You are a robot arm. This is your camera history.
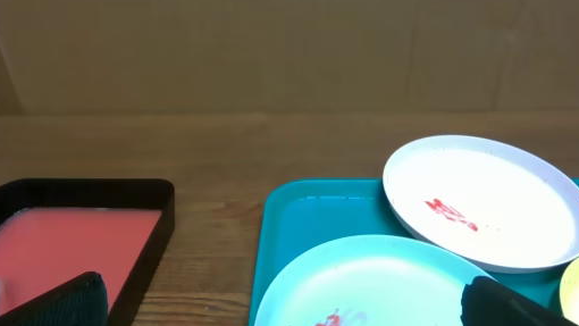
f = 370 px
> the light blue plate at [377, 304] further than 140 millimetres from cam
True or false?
true
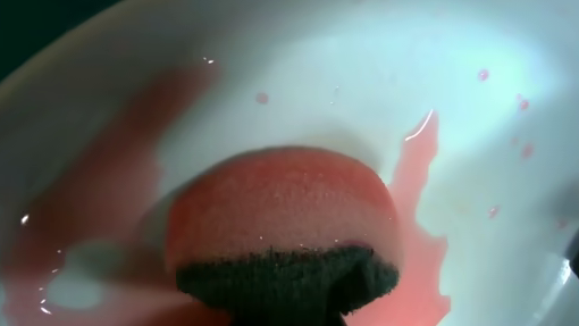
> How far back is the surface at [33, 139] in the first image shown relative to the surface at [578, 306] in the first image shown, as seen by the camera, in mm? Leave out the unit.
283
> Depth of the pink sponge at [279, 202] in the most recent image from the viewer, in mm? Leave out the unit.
78
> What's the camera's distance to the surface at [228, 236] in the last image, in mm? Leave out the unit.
76
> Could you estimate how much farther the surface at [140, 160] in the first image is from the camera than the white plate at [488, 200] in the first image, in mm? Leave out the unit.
115
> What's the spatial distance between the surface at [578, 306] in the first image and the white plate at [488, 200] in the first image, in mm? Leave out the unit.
124
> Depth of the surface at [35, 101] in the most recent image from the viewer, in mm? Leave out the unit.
62
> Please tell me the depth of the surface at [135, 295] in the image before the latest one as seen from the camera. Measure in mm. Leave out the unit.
278
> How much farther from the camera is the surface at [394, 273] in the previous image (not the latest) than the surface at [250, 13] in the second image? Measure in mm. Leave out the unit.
240
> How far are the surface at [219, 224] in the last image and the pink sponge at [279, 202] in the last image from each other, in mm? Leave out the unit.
13
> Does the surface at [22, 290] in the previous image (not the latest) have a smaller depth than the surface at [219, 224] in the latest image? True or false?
false
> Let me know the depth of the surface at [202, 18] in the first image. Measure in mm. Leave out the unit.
559
